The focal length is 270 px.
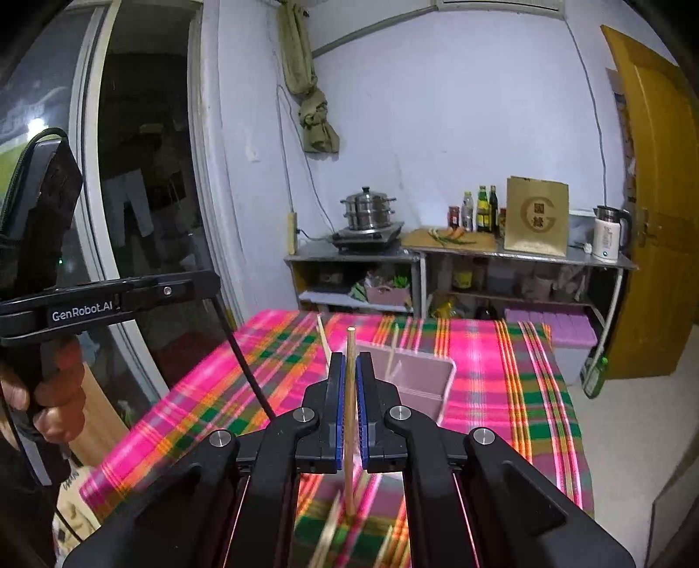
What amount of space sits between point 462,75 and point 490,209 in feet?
2.662

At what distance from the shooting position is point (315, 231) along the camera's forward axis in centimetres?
166.9

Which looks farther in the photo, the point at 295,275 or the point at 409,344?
the point at 295,275

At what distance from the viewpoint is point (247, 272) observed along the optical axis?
4.139ft

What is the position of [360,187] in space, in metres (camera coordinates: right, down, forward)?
(0.082, -0.666, 1.610)

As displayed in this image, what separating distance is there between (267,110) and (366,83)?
0.640m

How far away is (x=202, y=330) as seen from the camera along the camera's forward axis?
7.047ft

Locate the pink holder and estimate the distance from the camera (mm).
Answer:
(415, 375), 320 mm

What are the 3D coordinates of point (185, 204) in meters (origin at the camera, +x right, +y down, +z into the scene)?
(-1.775, -0.976, 2.453)

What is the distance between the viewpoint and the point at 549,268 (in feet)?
3.840

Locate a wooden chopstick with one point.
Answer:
(350,393)

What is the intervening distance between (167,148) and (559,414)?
3.417m

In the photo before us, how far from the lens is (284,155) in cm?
133.3

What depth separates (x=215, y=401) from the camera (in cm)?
45.4

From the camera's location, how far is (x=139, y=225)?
1.977 metres

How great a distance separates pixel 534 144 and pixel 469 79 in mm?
513

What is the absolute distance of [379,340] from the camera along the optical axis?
23.44 inches

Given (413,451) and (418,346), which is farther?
(418,346)
